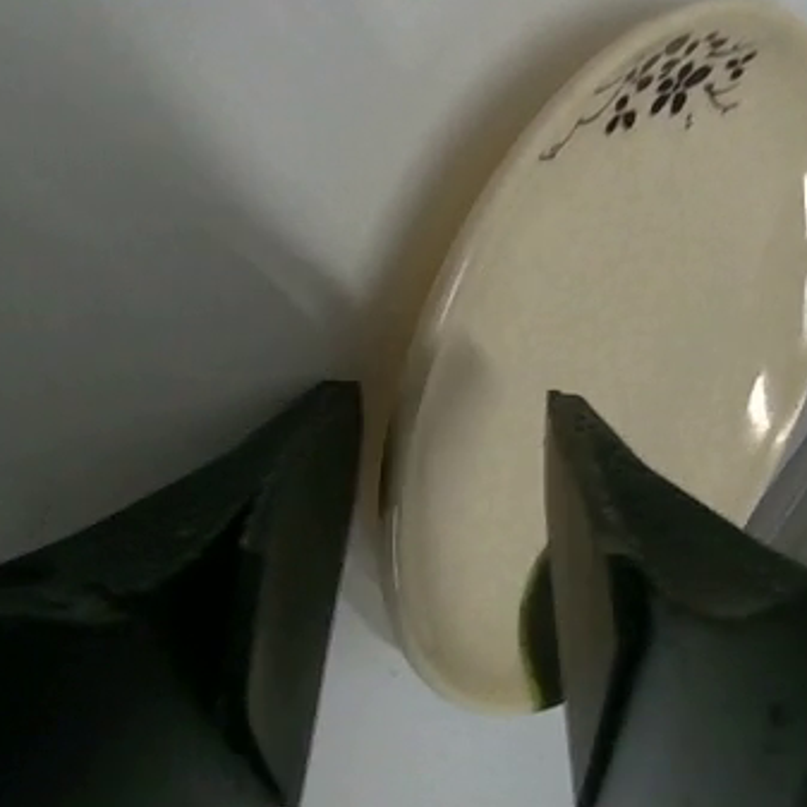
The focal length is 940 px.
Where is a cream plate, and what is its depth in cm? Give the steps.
Location: (647, 257)
Edge pixels: (455, 697), (777, 7)
Span in pixels = sqrt((777 - 455)^2 + (697 - 7)^2) = 761 px
Actual span ≈ 14.5 cm
Depth = focal length * actual span / span in pixels = 940 * 14.5 / 761 = 17.9 cm
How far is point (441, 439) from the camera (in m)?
0.164
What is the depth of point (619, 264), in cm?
18.6
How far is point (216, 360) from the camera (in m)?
0.133
